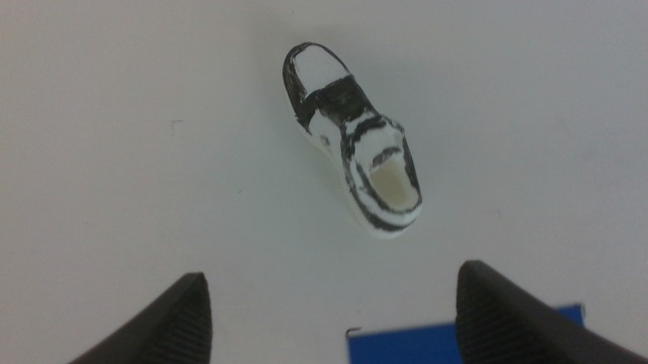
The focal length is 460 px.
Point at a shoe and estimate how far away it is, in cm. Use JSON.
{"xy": [353, 142], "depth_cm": 30.8}
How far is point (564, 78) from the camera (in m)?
0.42
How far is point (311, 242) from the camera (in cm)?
35.8
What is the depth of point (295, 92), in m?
0.34
